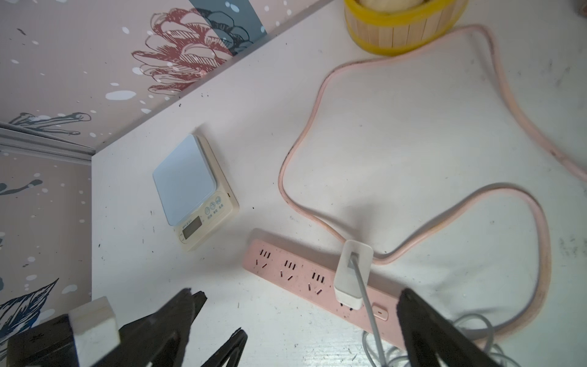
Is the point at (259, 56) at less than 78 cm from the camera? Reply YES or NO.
YES.
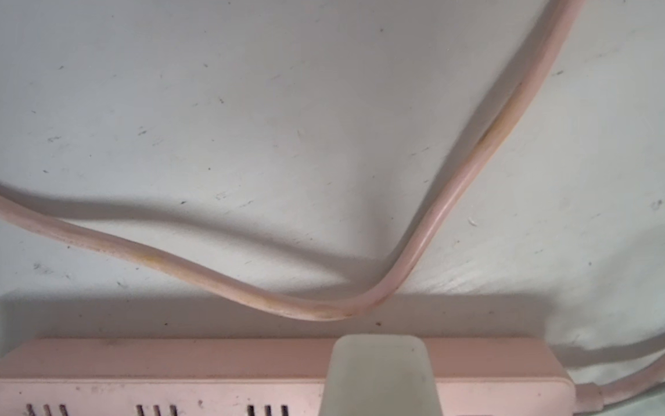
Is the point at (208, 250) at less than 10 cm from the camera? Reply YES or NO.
NO.
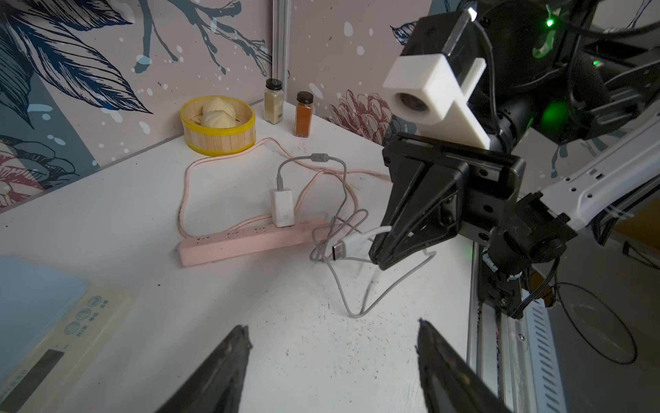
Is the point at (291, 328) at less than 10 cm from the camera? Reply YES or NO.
NO.
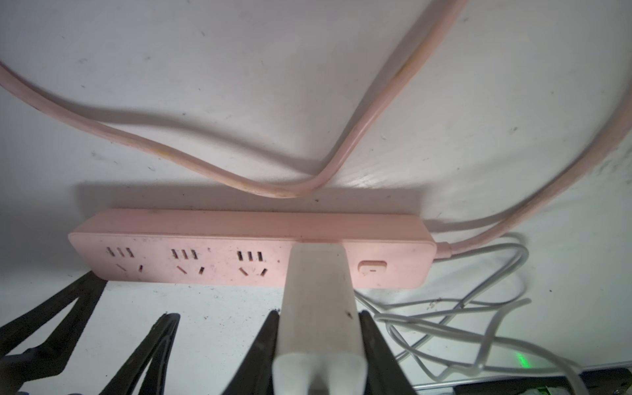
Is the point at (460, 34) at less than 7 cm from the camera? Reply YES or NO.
NO.
